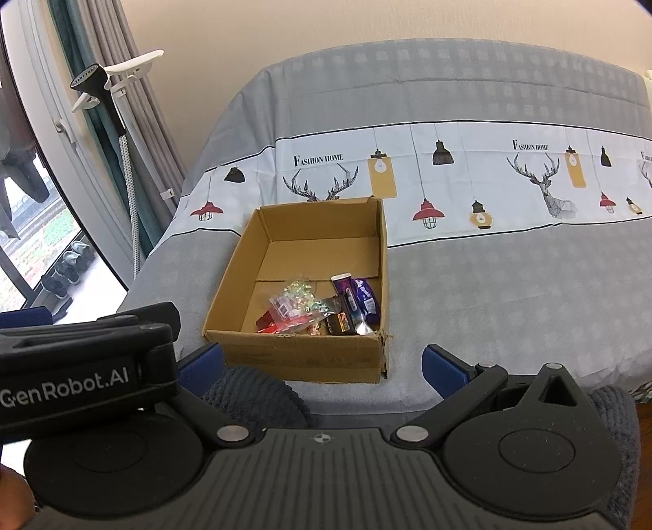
which of the purple packet at column 360, row 300 and pixel column 175, row 35 does the camera see from farther away
Pixel column 175, row 35.

